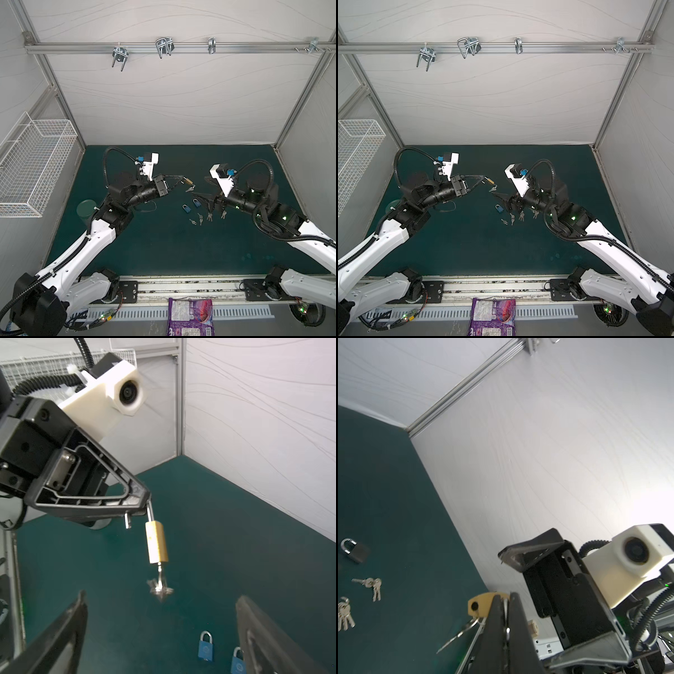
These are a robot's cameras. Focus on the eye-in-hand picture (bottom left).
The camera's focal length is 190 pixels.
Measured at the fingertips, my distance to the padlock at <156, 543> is 3.2 centimeters.
